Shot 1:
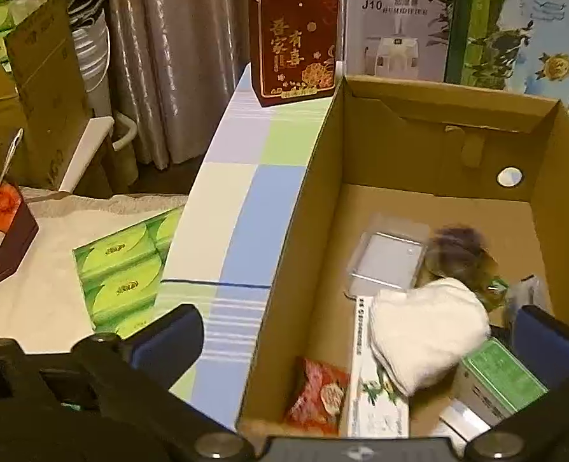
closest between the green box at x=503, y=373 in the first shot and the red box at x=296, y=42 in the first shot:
The green box
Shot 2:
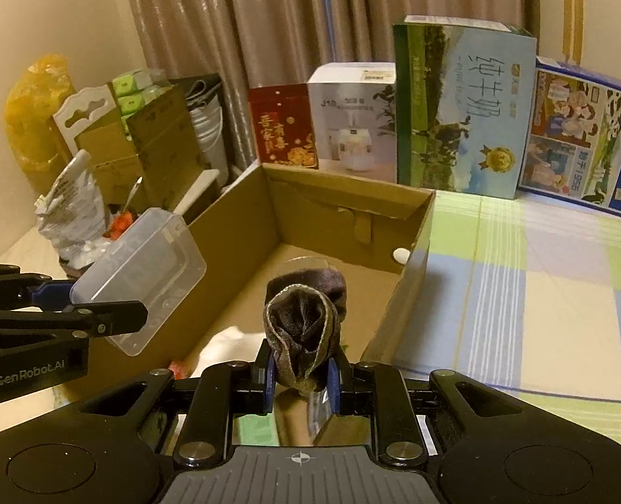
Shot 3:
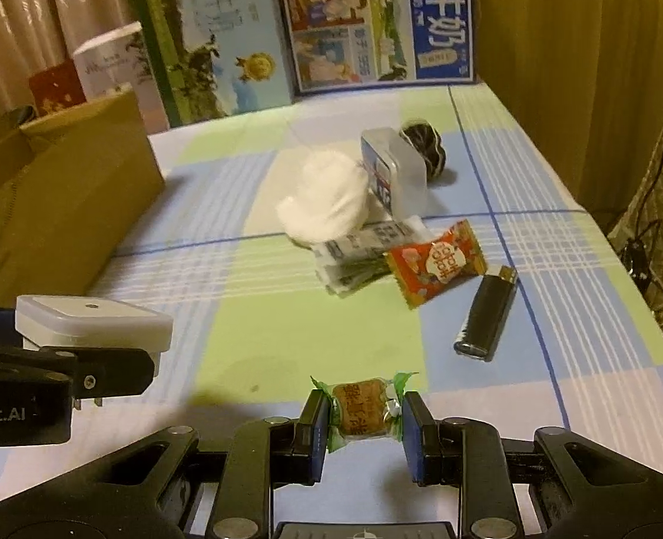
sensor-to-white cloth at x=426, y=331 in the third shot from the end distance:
29.8 cm
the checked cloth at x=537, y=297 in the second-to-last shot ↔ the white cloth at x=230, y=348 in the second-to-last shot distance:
36.0 cm
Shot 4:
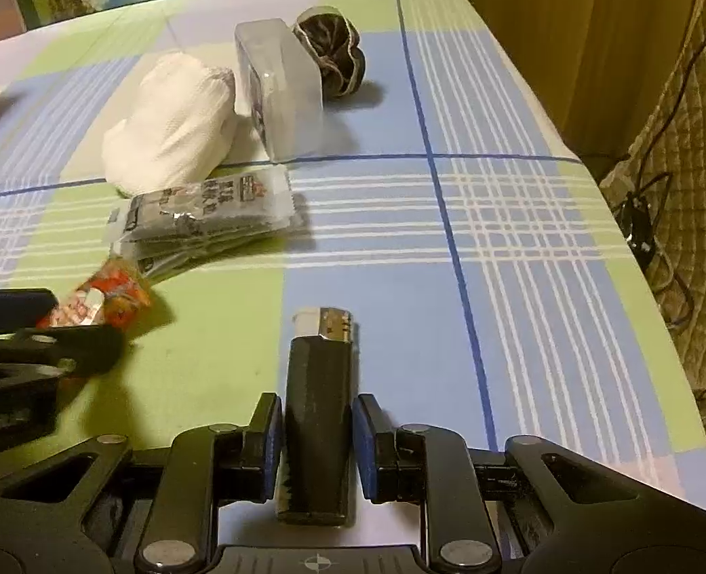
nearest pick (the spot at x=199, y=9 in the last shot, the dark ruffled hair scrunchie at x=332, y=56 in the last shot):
The dark ruffled hair scrunchie at x=332, y=56 in the last shot
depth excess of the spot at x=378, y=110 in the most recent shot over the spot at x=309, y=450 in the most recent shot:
16.3 cm
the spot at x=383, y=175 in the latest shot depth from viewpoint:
25.8 cm
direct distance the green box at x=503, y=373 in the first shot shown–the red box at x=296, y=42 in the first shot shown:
46.2 cm
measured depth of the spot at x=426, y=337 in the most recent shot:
19.5 cm
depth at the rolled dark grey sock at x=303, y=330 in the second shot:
11.5 cm
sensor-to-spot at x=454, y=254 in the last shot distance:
22.3 cm
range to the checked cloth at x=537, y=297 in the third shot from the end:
36.9 cm
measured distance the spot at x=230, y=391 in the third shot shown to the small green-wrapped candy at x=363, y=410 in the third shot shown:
14.8 cm
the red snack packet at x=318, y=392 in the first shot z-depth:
30.7 cm
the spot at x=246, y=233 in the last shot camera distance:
21.7 cm
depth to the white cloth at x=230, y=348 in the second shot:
31.5 cm
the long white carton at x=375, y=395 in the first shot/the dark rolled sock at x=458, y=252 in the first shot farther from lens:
The dark rolled sock
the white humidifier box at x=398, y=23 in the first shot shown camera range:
53.0 cm
